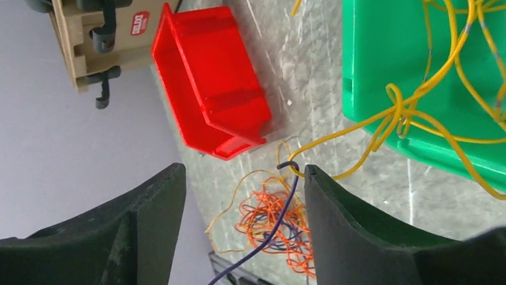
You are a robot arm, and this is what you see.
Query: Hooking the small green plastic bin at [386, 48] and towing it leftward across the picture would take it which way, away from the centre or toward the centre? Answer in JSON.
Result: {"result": "toward the centre"}
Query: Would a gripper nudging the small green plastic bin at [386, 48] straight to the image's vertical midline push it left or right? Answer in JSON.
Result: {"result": "left"}
